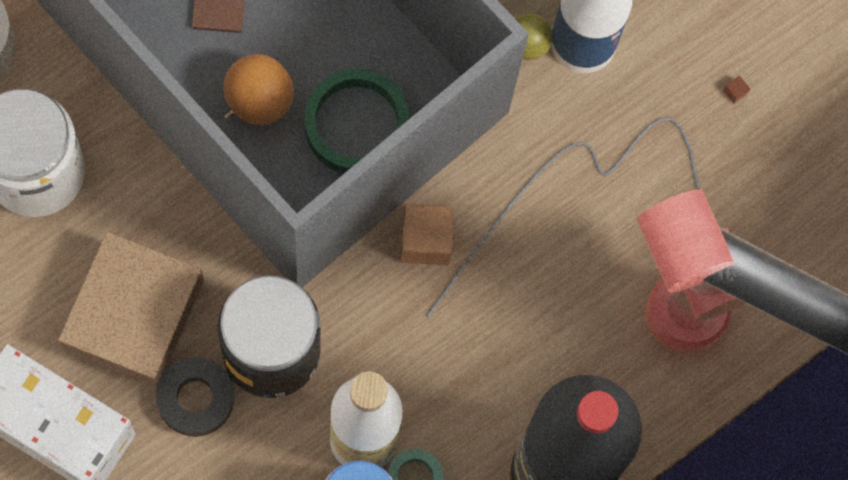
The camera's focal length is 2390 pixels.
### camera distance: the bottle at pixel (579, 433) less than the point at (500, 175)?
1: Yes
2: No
1: Yes

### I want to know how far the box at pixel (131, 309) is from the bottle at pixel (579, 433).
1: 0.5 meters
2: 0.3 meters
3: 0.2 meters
1: 0.5 meters

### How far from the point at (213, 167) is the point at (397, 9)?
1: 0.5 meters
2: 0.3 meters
2: 0.3 meters

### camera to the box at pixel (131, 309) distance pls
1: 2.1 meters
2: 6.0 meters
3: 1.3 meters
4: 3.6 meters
1: 2.1 meters

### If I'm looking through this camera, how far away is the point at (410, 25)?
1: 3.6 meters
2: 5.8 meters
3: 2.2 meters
3: 2.2 meters

